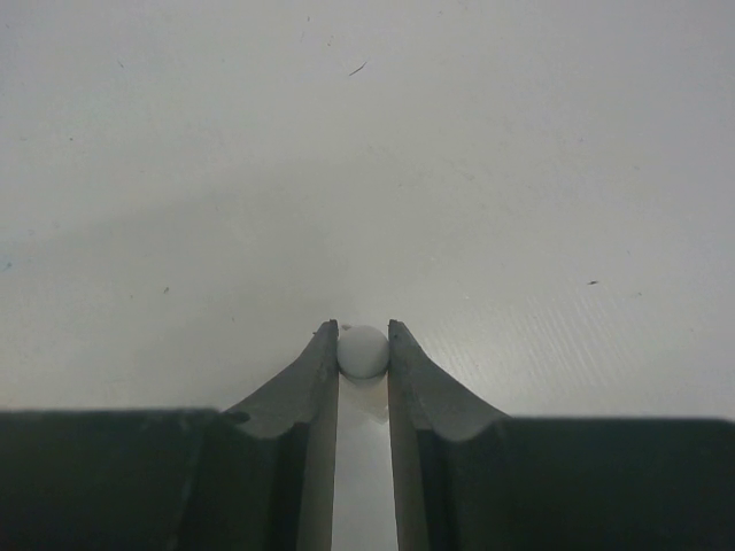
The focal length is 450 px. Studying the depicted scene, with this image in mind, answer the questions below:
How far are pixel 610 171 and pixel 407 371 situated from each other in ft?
0.700

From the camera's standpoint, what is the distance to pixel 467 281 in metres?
0.227

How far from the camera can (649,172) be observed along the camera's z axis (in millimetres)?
252

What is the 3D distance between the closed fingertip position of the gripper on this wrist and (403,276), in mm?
81

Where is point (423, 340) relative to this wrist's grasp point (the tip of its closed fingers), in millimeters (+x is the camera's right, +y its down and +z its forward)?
(28, 11, 68)

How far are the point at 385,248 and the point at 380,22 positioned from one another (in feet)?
0.483

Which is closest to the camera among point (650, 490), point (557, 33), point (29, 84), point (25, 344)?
point (650, 490)

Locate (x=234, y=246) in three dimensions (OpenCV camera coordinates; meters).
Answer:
(-0.067, -0.018, 0.225)

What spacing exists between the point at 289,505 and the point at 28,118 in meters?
0.276

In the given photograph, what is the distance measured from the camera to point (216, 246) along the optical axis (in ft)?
0.736

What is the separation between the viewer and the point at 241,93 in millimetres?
251

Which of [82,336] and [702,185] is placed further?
[702,185]

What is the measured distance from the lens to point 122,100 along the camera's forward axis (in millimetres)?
245

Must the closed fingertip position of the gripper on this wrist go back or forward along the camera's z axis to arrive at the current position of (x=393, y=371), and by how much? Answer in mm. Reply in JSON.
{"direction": "back", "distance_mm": 41}

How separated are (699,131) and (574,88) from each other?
77mm

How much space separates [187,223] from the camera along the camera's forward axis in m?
0.227

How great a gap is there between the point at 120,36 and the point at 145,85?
38 millimetres

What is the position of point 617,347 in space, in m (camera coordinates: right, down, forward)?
(0.124, 0.033, 0.222)

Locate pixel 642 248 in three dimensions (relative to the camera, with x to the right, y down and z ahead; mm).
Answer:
(147, -18, 238)

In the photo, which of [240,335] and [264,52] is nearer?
[240,335]

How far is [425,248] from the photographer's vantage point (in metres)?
0.231

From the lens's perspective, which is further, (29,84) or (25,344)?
(29,84)

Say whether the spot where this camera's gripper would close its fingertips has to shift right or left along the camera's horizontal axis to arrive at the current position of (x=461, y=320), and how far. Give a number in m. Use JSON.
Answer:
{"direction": "right", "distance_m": 0.047}

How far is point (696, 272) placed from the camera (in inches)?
9.29

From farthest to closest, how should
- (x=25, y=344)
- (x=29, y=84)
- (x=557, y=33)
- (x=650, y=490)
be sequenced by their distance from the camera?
(x=557, y=33) → (x=29, y=84) → (x=25, y=344) → (x=650, y=490)

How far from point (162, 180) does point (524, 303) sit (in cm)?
19.7

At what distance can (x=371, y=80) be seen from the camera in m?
0.258
